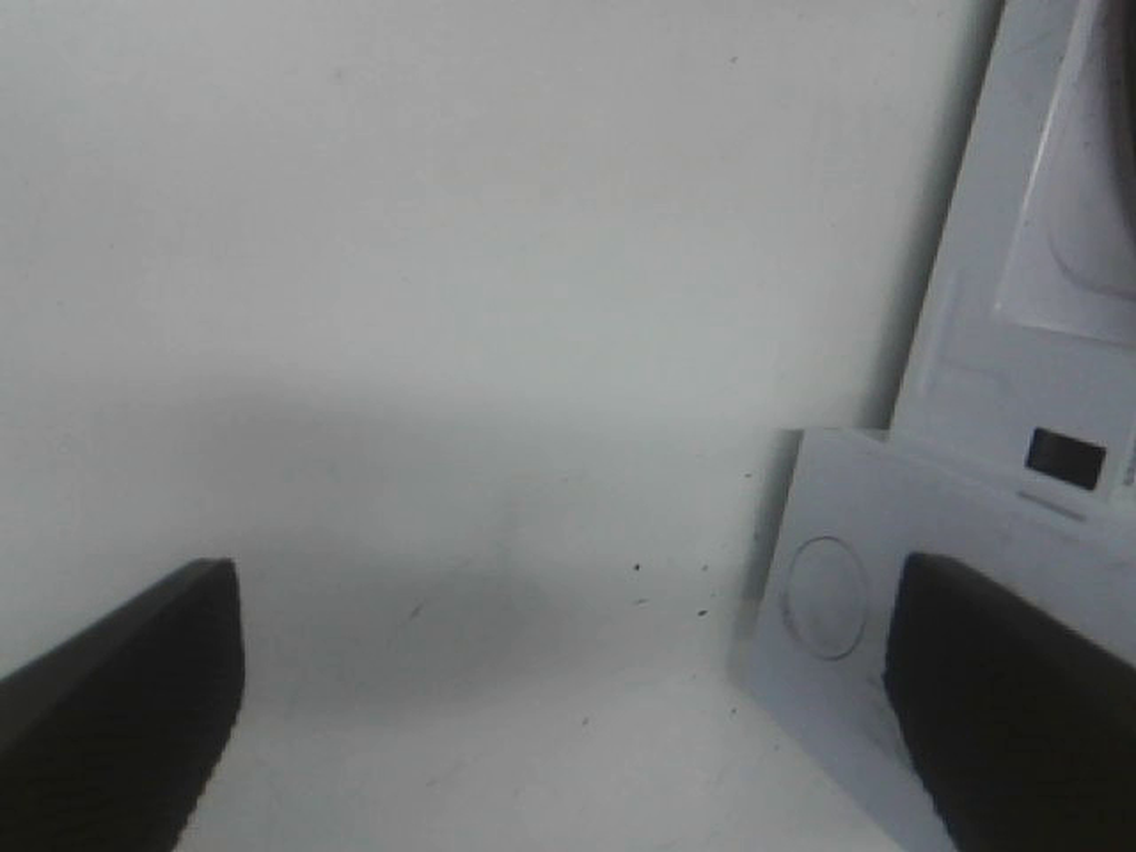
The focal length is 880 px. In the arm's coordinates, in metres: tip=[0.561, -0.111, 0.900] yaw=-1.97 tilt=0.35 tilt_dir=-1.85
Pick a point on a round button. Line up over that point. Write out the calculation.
Round button: at (826, 590)
Spot straight below the gripper: (382, 345)
Offset right in the image ≈ 0.124 m
Offset up in the image ≈ -0.075 m
Image right, in the arm's axes = (cos(yaw), sin(yaw)) = (cos(-1.97), sin(-1.97)) = (-0.389, -0.921)
Image up, in the arm's axes = (-sin(yaw), cos(yaw)) = (0.921, -0.389)
Move = offset right × image right + offset up × image up = 0.124 × (-0.389, -0.921) + (-0.075) × (0.921, -0.389) = (-0.117, -0.085) m
Goal = tip + move = (0.561, -0.111) + (-0.117, -0.085) = (0.444, -0.196) m
Length of the move = √((-0.117)² + (-0.085)²) = 0.145 m
Lined up to begin with (within 0.02 m)? 0.145 ≥ 0.02, so no
